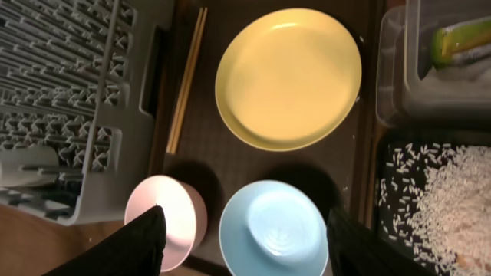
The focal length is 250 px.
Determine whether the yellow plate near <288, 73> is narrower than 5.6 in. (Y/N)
N
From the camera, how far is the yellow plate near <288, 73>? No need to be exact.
13 in.
